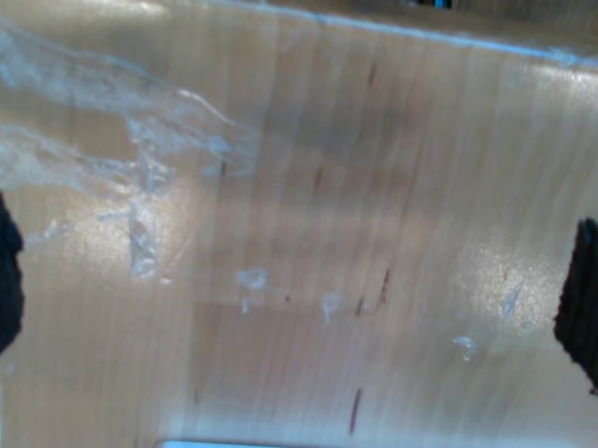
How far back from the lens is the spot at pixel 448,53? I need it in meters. 0.111
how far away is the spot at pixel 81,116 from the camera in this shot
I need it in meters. 0.114
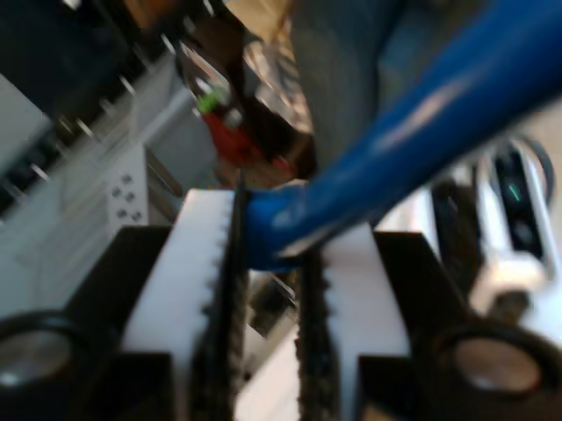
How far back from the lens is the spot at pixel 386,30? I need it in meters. 0.930
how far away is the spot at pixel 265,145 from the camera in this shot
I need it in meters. 3.429
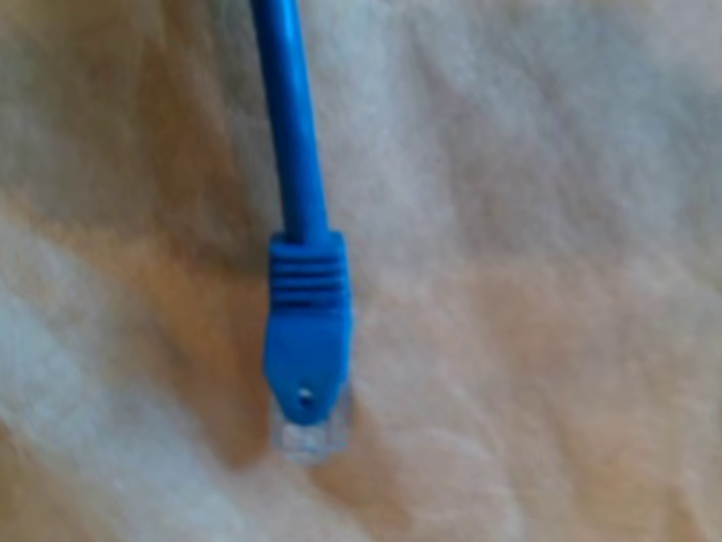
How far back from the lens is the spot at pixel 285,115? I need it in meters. 0.111
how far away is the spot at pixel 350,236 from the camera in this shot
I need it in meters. 0.134
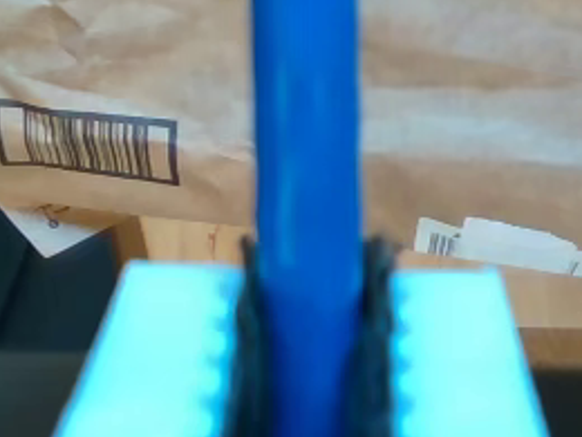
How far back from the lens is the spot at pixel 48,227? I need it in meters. 0.623
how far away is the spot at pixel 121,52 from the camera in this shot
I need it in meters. 0.554
